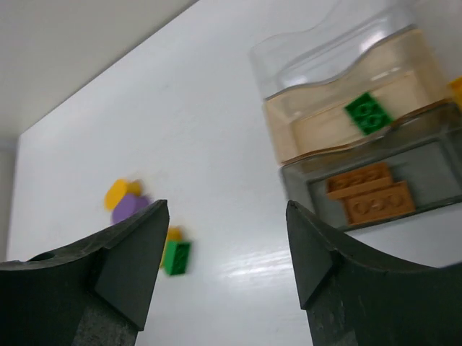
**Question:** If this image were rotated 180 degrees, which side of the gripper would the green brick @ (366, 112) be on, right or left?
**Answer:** left

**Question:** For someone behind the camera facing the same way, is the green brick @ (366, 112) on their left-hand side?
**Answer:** no

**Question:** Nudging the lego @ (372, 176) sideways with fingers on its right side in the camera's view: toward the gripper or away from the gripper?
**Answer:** toward the gripper

